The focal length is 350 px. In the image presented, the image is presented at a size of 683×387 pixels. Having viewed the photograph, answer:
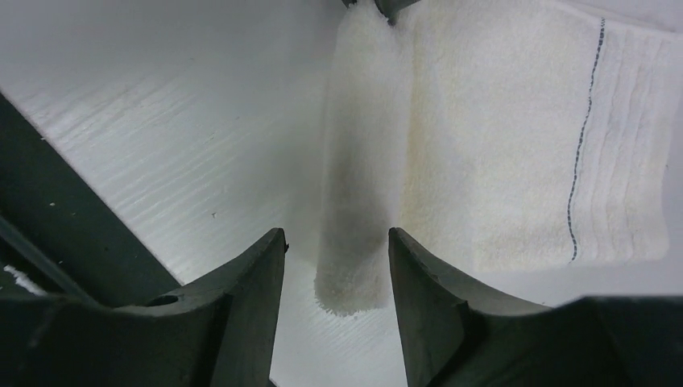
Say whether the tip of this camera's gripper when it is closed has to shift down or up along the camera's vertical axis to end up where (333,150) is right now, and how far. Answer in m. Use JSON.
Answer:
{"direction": "up", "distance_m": 0.037}

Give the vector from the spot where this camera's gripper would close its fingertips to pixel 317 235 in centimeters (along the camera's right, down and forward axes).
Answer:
(-1.0, 0.5, 3.5)

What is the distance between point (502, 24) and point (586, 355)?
0.20 m

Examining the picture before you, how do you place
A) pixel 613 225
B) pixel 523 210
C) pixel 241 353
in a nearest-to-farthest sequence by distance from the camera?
pixel 241 353
pixel 523 210
pixel 613 225

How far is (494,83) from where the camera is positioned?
19.6 cm

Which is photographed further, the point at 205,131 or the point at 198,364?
the point at 205,131

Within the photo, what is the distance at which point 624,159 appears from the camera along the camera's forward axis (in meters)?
0.24

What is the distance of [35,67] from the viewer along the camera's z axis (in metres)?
0.13

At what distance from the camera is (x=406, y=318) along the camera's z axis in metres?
0.11

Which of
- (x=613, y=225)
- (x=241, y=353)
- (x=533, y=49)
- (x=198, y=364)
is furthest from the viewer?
(x=613, y=225)

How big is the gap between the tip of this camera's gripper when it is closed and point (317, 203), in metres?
0.04

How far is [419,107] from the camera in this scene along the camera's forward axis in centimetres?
18.4

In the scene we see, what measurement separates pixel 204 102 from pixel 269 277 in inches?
3.48

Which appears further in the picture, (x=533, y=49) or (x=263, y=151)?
(x=533, y=49)

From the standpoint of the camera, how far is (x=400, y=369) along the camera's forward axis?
22.2cm

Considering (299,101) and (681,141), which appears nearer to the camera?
(299,101)

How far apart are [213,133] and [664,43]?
28.9 centimetres

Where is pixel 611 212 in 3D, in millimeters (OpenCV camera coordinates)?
(193, 13, 245)

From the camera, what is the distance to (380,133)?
0.531ft

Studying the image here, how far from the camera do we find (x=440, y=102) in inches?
7.41

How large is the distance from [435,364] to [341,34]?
0.446ft

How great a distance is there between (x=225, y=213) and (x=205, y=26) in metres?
0.08

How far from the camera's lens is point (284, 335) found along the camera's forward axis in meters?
0.19

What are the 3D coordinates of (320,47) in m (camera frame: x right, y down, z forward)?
(-0.009, -0.069, 0.163)

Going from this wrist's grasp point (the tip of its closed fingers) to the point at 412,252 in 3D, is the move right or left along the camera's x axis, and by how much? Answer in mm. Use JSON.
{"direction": "right", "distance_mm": 25}

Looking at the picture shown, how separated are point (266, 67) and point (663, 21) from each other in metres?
0.26

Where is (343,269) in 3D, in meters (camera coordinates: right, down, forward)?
(0.002, 0.035, 0.165)
